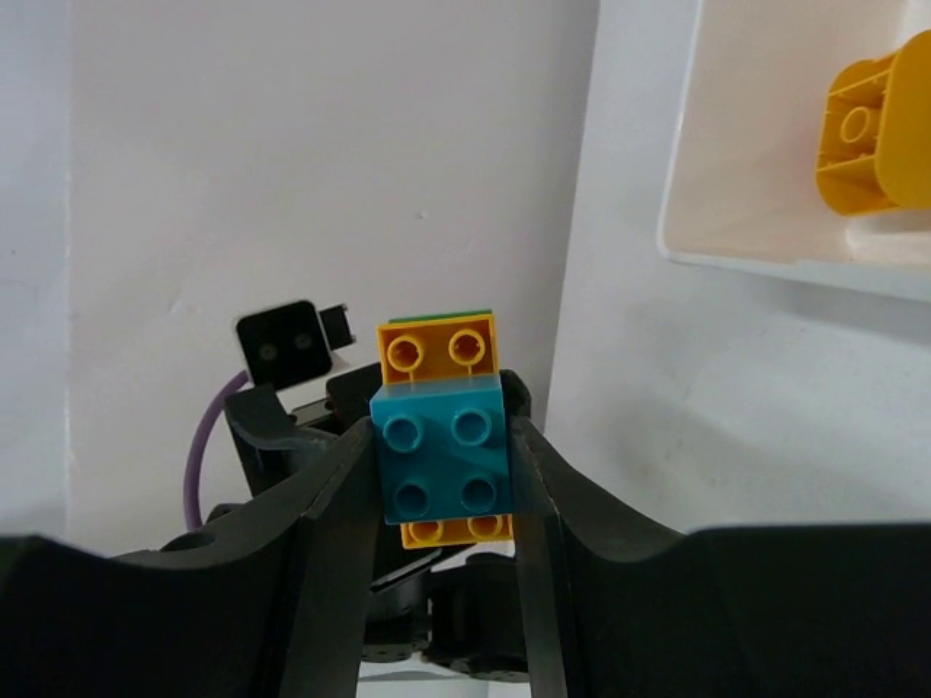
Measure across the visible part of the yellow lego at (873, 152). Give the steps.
Physical size ≈ 5.9 cm
Edges: (873, 60), (873, 211)
Size in pixels = 211 - 60 = 151 px
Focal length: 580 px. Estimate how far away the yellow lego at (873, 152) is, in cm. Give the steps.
Distance = focal length × physical size / size in pixels = 580 × 5.9 / 151 = 22.7 cm
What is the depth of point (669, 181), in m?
0.261
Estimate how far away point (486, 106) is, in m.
0.677
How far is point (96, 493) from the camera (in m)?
0.675
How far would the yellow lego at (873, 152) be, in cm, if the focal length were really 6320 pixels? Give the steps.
Distance = focal length × physical size / size in pixels = 6320 × 5.9 / 151 = 246.9 cm
